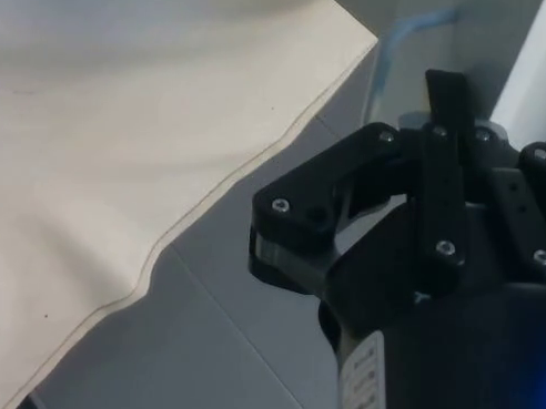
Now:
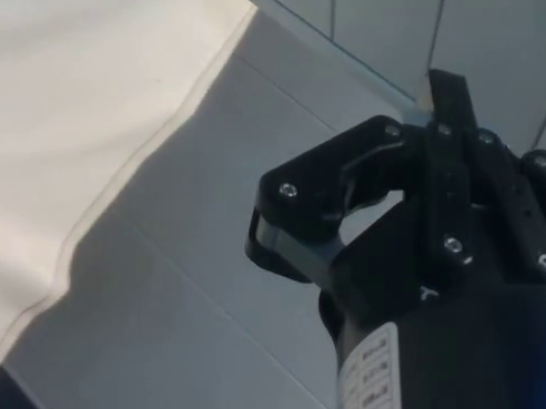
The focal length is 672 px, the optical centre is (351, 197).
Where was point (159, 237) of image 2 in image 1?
[191, 257]
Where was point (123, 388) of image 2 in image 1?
[133, 402]
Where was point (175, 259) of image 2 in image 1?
[205, 281]
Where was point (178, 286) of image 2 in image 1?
[203, 307]
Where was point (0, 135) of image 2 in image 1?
[136, 137]
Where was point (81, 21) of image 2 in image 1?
[230, 45]
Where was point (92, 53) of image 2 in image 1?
[229, 75]
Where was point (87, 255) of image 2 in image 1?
hidden
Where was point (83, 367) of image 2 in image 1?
[95, 375]
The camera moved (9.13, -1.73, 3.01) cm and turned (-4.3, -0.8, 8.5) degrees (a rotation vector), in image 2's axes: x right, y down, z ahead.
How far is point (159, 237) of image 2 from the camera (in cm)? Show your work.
In image 1: (191, 257)
Lens distortion: small
Without the rotation = (191, 257) rotated by (4.3, 0.8, -8.5) degrees = (208, 229)
Parallax in x = 208 - 159 = 49 px
Pixels from centre = 208 - 351 = -143 px
Depth = (focal length · move right - pixels from centre · move ahead) / parallax = (672 · 9.13 - (-143) · 3.01) / 49 = (6135.36 - (-430.43)) / 49 = 6565.79 / 49 = 134.0 cm
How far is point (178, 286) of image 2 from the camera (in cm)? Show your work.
In image 1: (203, 307)
Lens distortion: small
Without the rotation = (203, 307) rotated by (4.3, 0.8, -8.5) degrees = (228, 275)
Parallax in x = 228 - 178 = 50 px
Pixels from centre = 228 - 351 = -123 px
Depth = (focal length · move right - pixels from centre · move ahead) / parallax = (672 · 9.13 - (-123) · 3.01) / 50 = (6135.36 - (-370.23)) / 50 = 6505.59 / 50 = 130.1 cm
